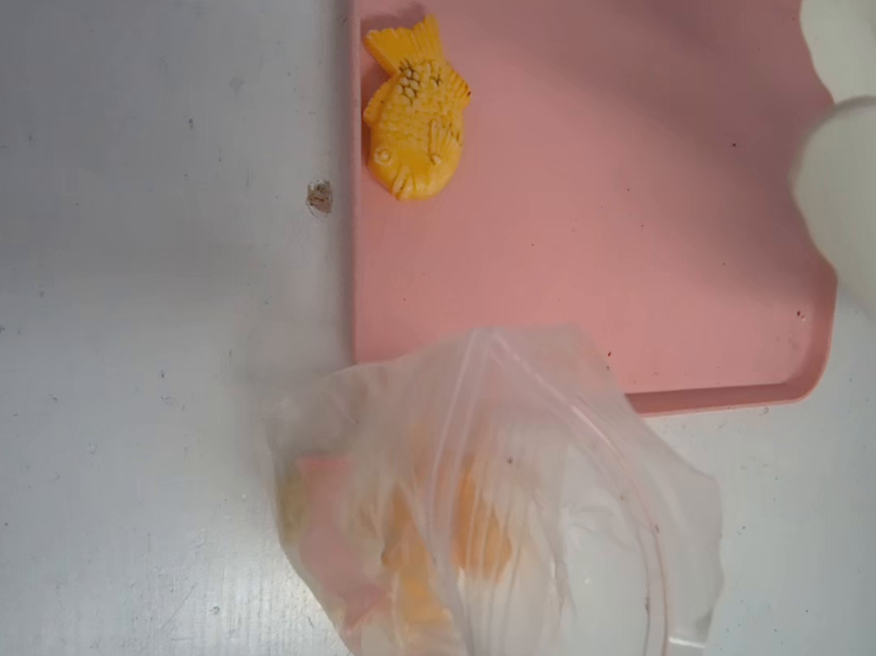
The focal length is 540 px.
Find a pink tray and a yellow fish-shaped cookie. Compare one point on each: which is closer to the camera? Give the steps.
Pink tray: pixel (614, 215), depth ≈ 26.9 cm
Yellow fish-shaped cookie: pixel (416, 105), depth ≈ 20.4 cm
Depths: 20.4 < 26.9
Closer: yellow fish-shaped cookie
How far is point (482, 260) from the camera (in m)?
0.24
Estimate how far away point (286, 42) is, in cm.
19.4
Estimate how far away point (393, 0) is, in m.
0.21
